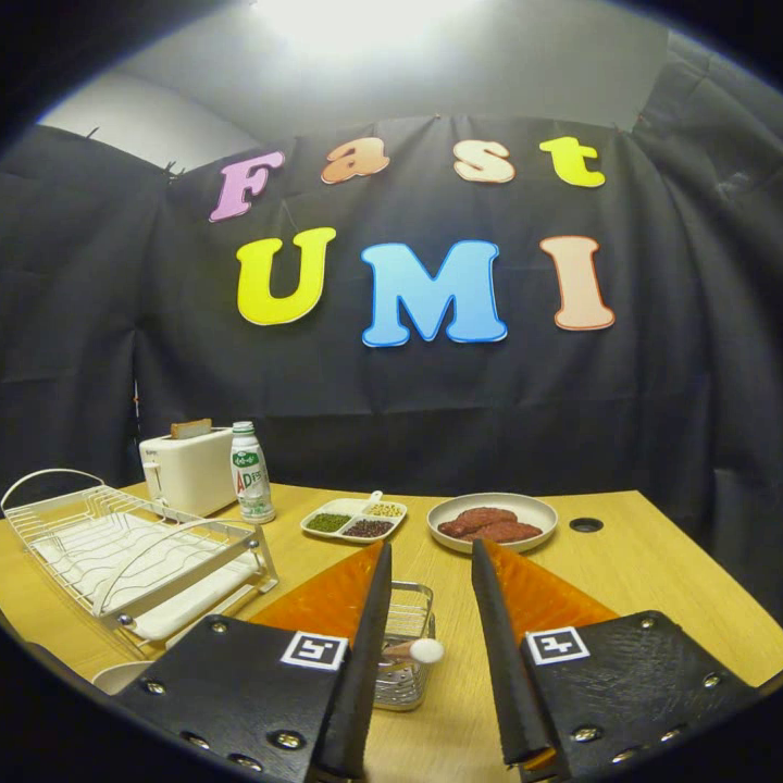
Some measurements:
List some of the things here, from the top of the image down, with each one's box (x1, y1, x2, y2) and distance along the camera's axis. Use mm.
- yellow letter: [539, 136, 605, 188], 788 mm
- yellow letter: [321, 137, 389, 185], 819 mm
- yellow letter: [453, 139, 515, 183], 808 mm
- pink letter: [210, 151, 285, 222], 833 mm
- yellow letter: [237, 227, 336, 325], 850 mm
- pink letter: [539, 236, 614, 331], 811 mm
- blue letter: [361, 240, 507, 347], 828 mm
- white bottle: [231, 421, 276, 524], 524 mm
- white toaster: [139, 427, 236, 517], 499 mm
- white round plate: [427, 493, 558, 555], 567 mm
- brown meat patty: [438, 507, 518, 537], 531 mm
- brown meat patty: [462, 521, 542, 544], 482 mm

